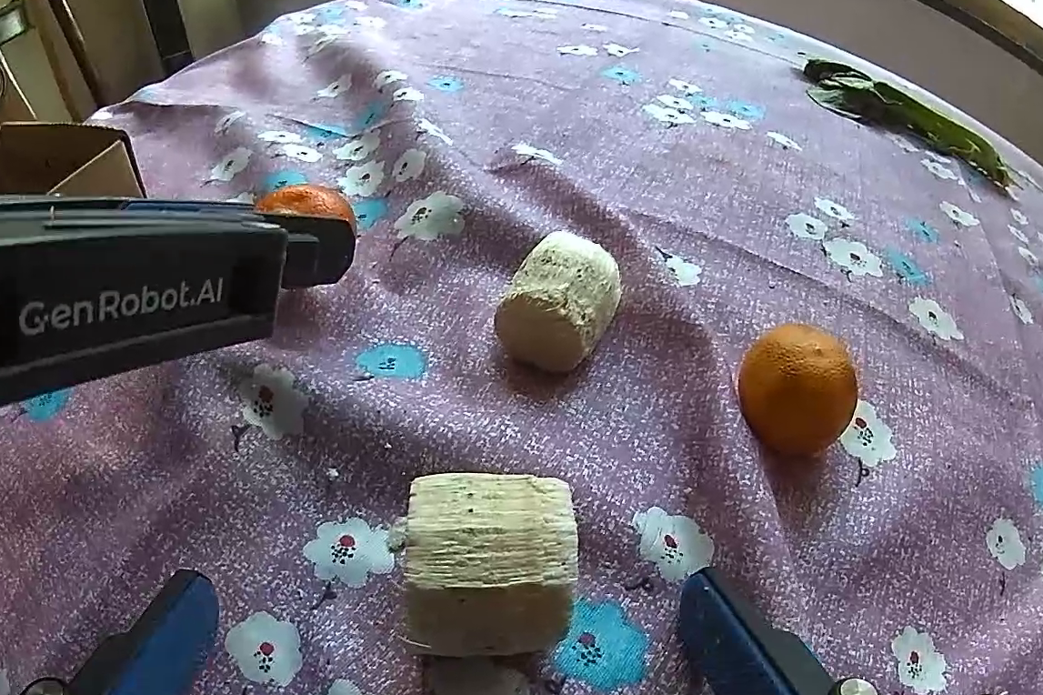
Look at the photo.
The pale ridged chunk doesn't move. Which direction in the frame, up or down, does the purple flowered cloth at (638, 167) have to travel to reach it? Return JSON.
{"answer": "down"}

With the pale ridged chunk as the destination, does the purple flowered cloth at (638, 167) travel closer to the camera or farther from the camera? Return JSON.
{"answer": "closer"}

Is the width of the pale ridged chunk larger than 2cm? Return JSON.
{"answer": true}

